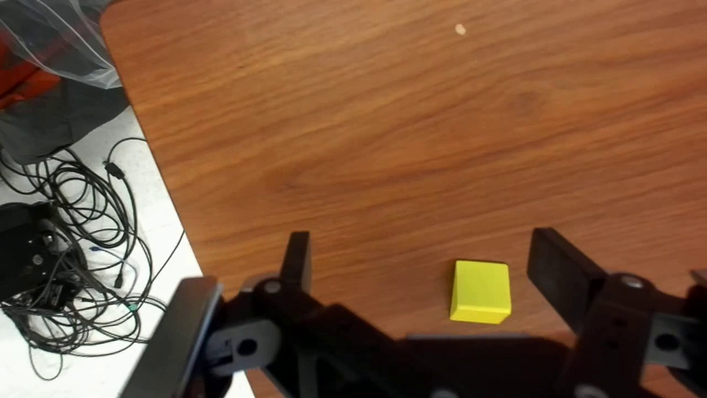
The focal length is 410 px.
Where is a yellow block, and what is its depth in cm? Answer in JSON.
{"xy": [482, 288], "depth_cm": 24.2}
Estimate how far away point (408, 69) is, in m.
0.221
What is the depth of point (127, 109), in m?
1.077
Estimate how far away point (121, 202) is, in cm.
115.5
